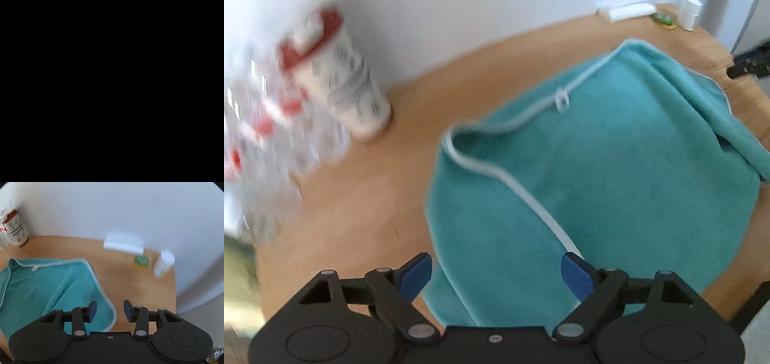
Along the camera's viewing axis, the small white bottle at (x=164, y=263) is 22.8 cm out.
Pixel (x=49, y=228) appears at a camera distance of 32.6 cm.
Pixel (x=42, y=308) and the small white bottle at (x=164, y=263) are 33.2 cm apart.
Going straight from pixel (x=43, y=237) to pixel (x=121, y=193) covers 38.5 cm.
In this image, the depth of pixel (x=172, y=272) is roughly 29.2 cm.
